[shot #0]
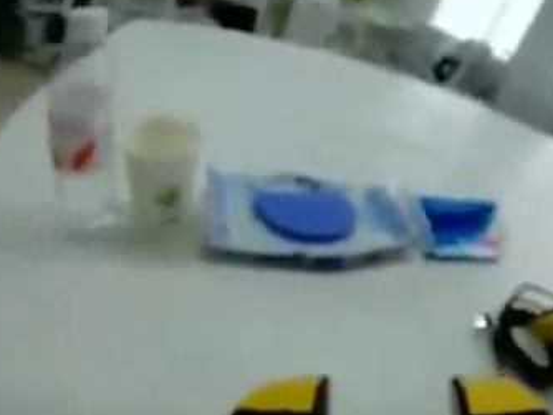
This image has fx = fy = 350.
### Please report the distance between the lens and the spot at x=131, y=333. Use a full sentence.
The distance between the lens and the spot at x=131, y=333 is 22.1 cm.

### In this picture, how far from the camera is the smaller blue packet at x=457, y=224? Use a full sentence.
The estimated depth of the smaller blue packet at x=457, y=224 from the camera is 38.7 cm.

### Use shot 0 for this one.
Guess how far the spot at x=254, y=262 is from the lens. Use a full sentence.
From the look of it, the spot at x=254, y=262 is 30.0 cm from the camera.

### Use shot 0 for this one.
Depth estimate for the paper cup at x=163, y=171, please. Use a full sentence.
Relative to the camera, the paper cup at x=163, y=171 sits at a depth of 25.0 cm.

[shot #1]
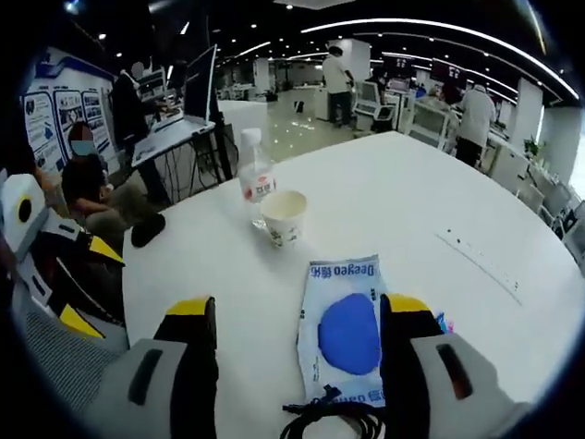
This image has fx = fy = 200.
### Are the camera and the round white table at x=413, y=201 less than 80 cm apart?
Yes

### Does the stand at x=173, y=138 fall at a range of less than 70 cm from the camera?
Yes

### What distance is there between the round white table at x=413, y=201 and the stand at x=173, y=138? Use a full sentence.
Going straight from the round white table at x=413, y=201 to the stand at x=173, y=138 covers 67.1 cm.

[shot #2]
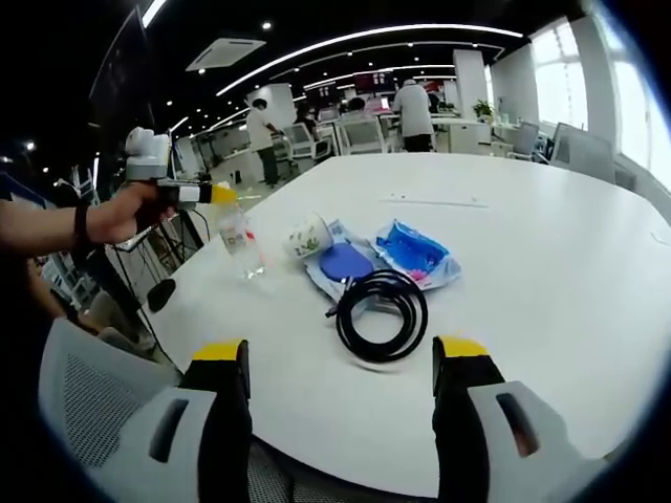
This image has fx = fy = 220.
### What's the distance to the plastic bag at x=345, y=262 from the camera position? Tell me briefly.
The depth of the plastic bag at x=345, y=262 is 37.4 cm.

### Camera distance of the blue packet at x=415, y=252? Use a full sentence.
The distance from the camera to the blue packet at x=415, y=252 is 33.9 cm.

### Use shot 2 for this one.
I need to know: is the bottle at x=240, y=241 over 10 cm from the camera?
Yes

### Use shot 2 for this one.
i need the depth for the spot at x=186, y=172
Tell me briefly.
The scene depth at the spot at x=186, y=172 is 457.5 cm.

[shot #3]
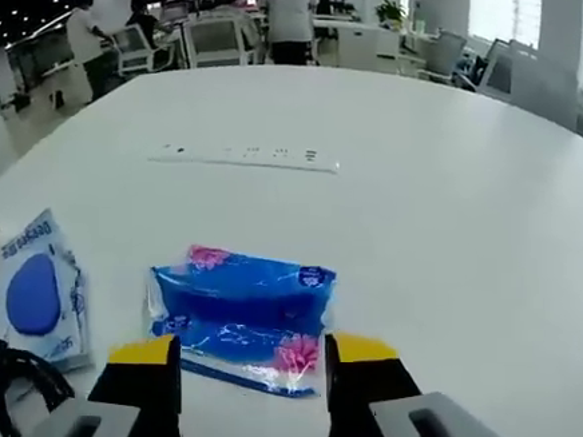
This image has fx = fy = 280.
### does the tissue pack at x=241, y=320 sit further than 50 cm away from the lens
No

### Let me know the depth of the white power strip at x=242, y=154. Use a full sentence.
The estimated depth of the white power strip at x=242, y=154 from the camera is 40.5 cm.

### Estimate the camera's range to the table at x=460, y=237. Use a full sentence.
Relative to the camera, the table at x=460, y=237 sits at a depth of 28.4 cm.

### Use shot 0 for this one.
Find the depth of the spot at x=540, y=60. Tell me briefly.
The spot at x=540, y=60 is at a depth of 226.0 cm.

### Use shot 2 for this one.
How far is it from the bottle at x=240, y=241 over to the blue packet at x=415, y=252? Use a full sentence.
Going straight from the bottle at x=240, y=241 to the blue packet at x=415, y=252 covers 28.5 cm.

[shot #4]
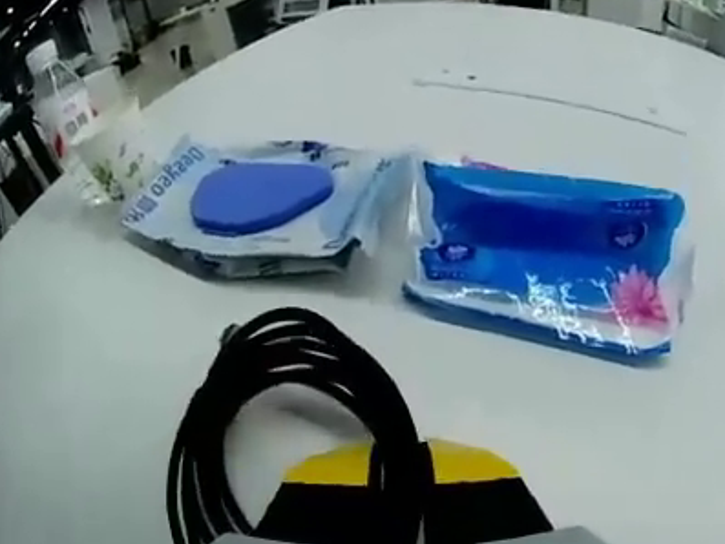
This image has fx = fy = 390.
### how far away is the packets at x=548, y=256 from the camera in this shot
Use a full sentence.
Seen from the camera, the packets at x=548, y=256 lie at a depth of 17.1 cm.

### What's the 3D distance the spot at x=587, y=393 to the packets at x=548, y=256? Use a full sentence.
The spot at x=587, y=393 and the packets at x=548, y=256 are 6.9 cm apart.

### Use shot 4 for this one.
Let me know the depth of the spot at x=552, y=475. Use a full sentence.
From the look of it, the spot at x=552, y=475 is 11.5 cm from the camera.

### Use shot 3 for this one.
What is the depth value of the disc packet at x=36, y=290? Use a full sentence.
In camera coordinates, the disc packet at x=36, y=290 has a depth of 19.9 cm.

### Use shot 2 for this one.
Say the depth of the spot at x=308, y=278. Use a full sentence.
Relative to the camera, the spot at x=308, y=278 sits at a depth of 37.7 cm.

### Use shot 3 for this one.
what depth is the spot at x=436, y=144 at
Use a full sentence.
Measured from the camera, the spot at x=436, y=144 is 44.5 cm away.

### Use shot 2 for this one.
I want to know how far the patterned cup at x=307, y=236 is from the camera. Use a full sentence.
The z-distance from the camera to the patterned cup at x=307, y=236 is 37.6 cm.

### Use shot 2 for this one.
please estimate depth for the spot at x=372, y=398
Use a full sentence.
The spot at x=372, y=398 lies at roughly 19.1 cm from the camera.

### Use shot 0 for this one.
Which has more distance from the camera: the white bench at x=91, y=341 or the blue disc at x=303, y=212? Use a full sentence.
Comparing the white bench at x=91, y=341 and the blue disc at x=303, y=212, the more distant object is the blue disc.

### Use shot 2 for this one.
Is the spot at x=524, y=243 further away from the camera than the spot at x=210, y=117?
No

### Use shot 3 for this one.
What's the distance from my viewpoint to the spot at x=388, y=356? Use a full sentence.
The distance from the camera to the spot at x=388, y=356 comes out to 8.9 cm.

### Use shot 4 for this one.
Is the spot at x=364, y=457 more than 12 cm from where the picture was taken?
No

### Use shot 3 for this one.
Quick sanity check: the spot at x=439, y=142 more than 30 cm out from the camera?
Yes

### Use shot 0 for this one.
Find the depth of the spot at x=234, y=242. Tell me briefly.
The depth of the spot at x=234, y=242 is 29.8 cm.

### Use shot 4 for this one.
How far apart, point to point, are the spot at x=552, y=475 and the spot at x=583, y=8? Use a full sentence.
The spot at x=552, y=475 and the spot at x=583, y=8 sit about 317.8 cm from each other.

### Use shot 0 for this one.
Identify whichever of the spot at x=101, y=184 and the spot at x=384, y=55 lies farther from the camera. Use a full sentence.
When the spot at x=101, y=184 and the spot at x=384, y=55 are compared by camera distance, the farther is the spot at x=384, y=55.

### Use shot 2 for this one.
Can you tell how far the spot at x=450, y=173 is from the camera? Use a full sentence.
Measured from the camera, the spot at x=450, y=173 is 69.1 cm away.

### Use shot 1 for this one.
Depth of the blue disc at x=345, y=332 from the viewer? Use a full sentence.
From the lens, the blue disc at x=345, y=332 is about 20.0 cm away.

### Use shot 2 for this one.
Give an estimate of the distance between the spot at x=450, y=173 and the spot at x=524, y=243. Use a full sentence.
The Euclidean distance from the spot at x=450, y=173 to the spot at x=524, y=243 measures 45.1 cm.

